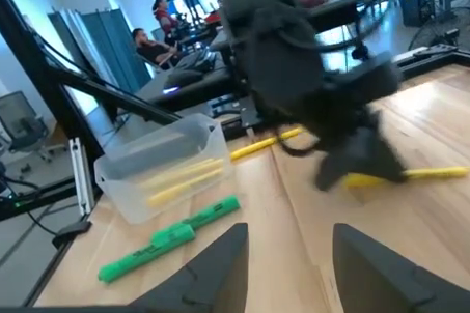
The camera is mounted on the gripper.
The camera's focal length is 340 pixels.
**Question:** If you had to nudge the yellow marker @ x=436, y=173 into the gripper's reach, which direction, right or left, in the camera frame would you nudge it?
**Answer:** Left.

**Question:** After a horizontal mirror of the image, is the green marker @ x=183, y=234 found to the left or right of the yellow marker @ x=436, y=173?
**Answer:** Right.

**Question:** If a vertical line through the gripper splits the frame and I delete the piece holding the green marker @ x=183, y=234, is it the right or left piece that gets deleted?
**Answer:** Left.

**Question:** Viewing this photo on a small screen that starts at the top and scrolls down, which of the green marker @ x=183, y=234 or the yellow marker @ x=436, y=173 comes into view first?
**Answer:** The yellow marker.

